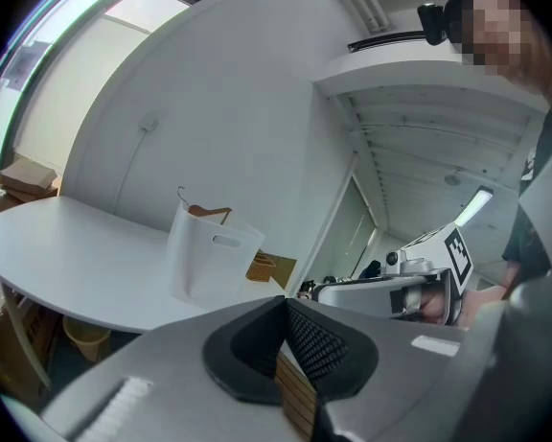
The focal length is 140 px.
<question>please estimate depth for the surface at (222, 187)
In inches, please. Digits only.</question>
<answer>36.8</answer>
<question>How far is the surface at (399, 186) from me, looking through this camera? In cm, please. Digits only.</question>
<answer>224.6</answer>
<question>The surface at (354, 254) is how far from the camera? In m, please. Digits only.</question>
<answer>3.667</answer>
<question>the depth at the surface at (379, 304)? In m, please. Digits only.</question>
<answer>0.099</answer>
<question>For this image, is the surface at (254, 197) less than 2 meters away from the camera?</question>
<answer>yes</answer>
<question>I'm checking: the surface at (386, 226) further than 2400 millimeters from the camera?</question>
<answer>yes</answer>
